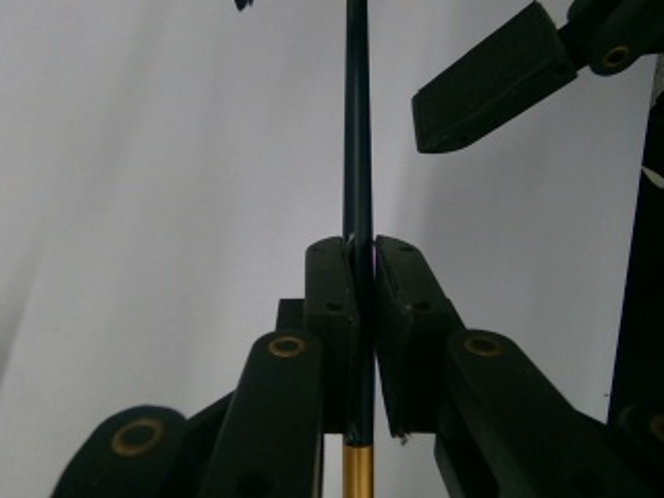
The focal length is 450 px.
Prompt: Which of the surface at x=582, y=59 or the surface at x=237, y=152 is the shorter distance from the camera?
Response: surface at x=582, y=59

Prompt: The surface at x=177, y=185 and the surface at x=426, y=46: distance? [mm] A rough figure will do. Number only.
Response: 148

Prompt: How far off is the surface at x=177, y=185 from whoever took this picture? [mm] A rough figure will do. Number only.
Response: 227

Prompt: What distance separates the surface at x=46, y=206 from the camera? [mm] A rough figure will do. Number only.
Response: 226

